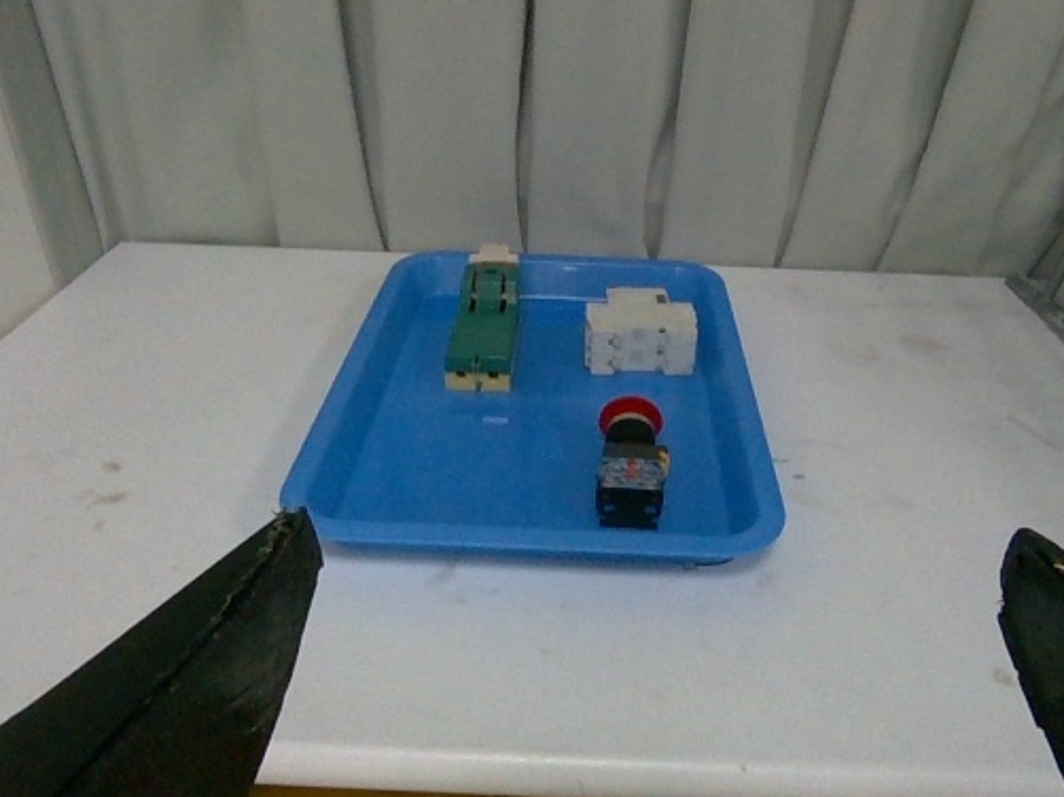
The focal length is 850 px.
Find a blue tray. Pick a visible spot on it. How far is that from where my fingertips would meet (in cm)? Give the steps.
Where the fingertips would meet: pixel (643, 521), depth ≈ 10.2 cm
Blue tray: pixel (412, 463), depth ≈ 51.0 cm
Ahead = object depth − fingertip depth = 51.0 − 10.2 = 40.8 cm
Right of the fingertips ≈ -10.4 cm
Down from the fingertips ≈ 5.1 cm
Distance = √(ahead² + right² + down²) = √(40.8² + (-10.4)² + 5.1²) = 42.4 cm
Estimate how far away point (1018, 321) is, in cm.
68.4
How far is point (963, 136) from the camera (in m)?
0.654
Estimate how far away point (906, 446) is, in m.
0.538
